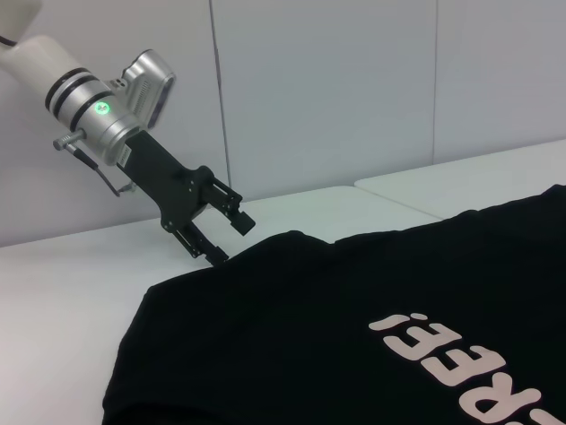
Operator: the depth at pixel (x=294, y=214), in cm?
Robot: 75.4
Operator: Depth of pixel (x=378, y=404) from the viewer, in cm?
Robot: 34.9
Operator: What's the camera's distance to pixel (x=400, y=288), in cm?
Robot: 50.3
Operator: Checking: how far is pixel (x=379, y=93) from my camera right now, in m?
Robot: 0.894
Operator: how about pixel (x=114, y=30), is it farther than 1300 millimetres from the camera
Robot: No.
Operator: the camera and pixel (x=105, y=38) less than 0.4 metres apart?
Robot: No.
